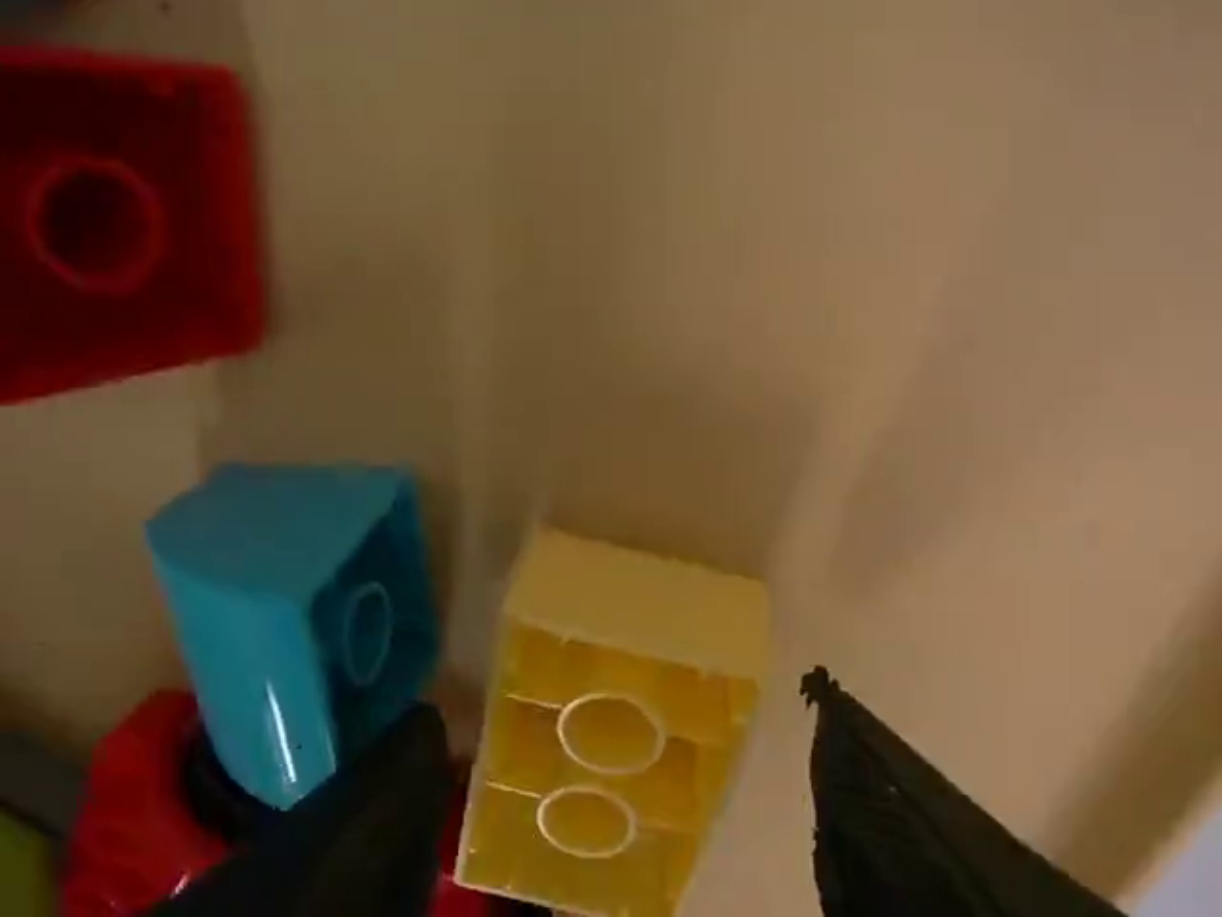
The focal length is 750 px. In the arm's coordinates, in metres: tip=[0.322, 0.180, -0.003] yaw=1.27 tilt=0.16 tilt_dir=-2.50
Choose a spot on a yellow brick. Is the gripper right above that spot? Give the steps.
Yellow brick: pixel (608, 736)
Where the gripper would land: (631, 736)
Offset right in the image ≈ -0.003 m
Offset up in the image ≈ 0.001 m
Image right, in the arm's axes = (cos(yaw), sin(yaw)) = (cos(1.27), sin(1.27)) = (0.296, 0.955)
Image up, in the arm's axes = (-sin(yaw), cos(yaw)) = (-0.955, 0.296)
Move = offset right × image right + offset up × image up = -0.003 × (0.296, 0.955) + 0.001 × (-0.955, 0.296) = (-0.002, -0.003) m
New position = tip + move = (0.322, 0.180) + (-0.002, -0.003) = (0.320, 0.177) m
Distance to move = √((-0.002)² + (-0.003)²) = 0.004 m
Lined up (within 0.02 m)? 0.004 < 0.02, so yes
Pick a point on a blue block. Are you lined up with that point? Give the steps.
Blue block: pixel (287, 614)
Where the gripper would land: (631, 736)
Offset right in the image ≈ -0.036 m
Offset up in the image ≈ 0.022 m
Image right, in the arm's axes = (cos(yaw), sin(yaw)) = (cos(1.27), sin(1.27)) = (0.296, 0.955)
Image up, in the arm's axes = (-sin(yaw), cos(yaw)) = (-0.955, 0.296)
Move = offset right × image right + offset up × image up = -0.036 × (0.296, 0.955) + 0.022 × (-0.955, 0.296) = (-0.032, -0.028) m
New position = tip + move = (0.322, 0.180) + (-0.032, -0.028) = (0.290, 0.152) m
Distance to move = √((-0.032)² + (-0.028)²) = 0.043 m
Lined up (within 0.02 m)? 0.043 ≥ 0.02, so no
